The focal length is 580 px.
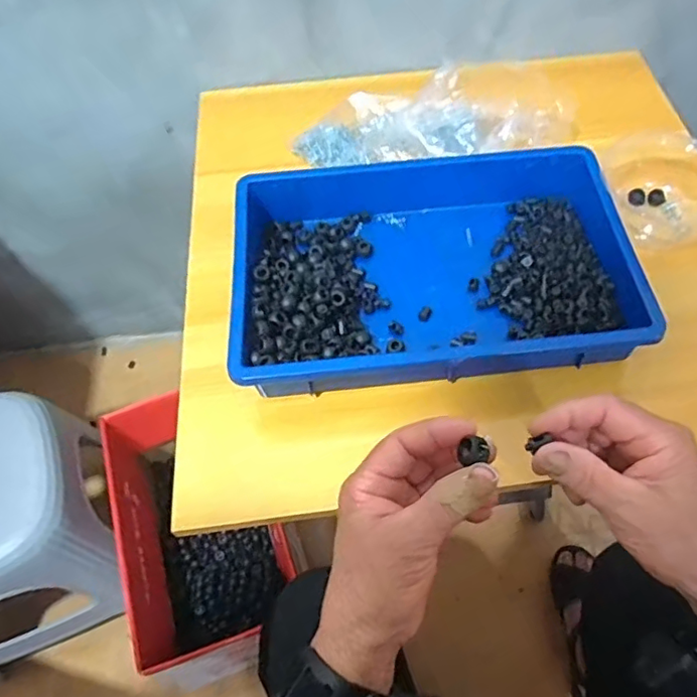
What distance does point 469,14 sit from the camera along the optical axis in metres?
0.737

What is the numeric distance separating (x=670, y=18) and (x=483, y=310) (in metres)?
0.600

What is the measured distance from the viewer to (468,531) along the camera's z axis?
36.00 inches

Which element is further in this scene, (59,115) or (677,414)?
(59,115)

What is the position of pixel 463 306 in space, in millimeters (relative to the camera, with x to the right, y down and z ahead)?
(115, -39, 564)

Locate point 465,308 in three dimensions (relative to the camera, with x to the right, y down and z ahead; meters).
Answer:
(0.117, -0.037, 0.562)

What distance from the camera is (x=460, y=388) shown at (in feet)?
1.942

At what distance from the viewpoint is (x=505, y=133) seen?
2.133 ft

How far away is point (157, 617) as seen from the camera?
0.787 metres

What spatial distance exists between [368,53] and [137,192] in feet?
1.325

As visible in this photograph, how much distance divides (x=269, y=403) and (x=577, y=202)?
0.381 m

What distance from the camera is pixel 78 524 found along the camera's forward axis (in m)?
0.760

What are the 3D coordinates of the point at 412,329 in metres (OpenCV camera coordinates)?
(0.063, -0.016, 0.552)

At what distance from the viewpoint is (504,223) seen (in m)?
0.620

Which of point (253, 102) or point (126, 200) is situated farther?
point (126, 200)

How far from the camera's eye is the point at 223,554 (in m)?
0.881

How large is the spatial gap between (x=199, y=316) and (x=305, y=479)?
0.194 m

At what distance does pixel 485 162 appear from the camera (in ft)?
2.041

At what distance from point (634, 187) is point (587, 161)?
0.280ft

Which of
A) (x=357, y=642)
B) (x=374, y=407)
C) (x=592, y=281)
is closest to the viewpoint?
(x=357, y=642)

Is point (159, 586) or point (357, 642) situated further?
point (159, 586)

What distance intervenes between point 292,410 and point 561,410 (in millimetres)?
325

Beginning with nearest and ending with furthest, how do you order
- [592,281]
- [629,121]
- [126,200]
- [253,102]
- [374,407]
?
[592,281] < [374,407] < [629,121] < [253,102] < [126,200]
